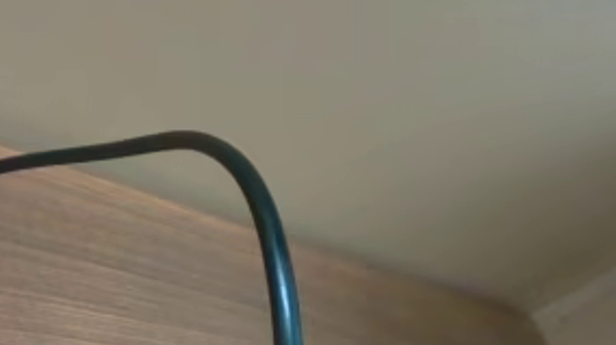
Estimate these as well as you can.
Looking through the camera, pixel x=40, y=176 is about 22.6 in away.
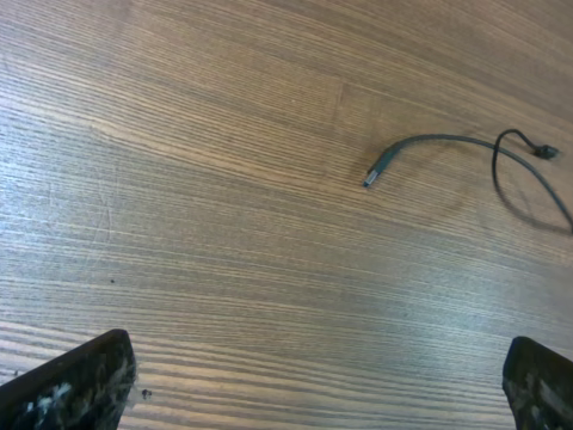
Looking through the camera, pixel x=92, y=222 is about 10.3 in away.
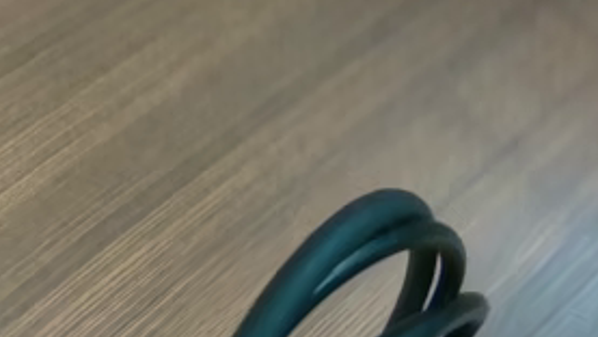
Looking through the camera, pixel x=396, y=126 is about 15.9 in away.
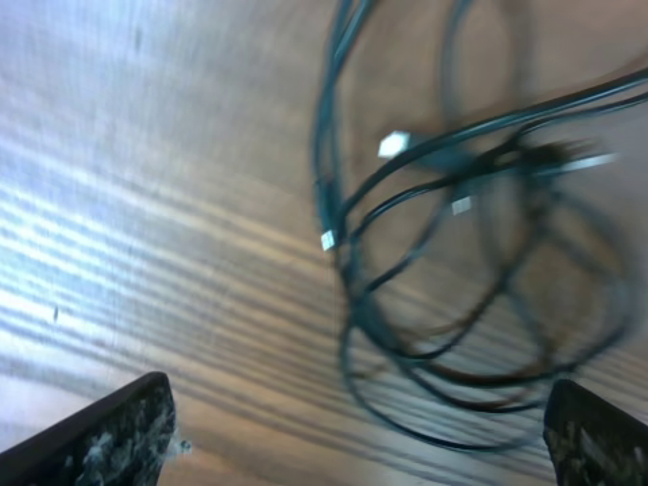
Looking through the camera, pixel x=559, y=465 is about 3.4 in away.
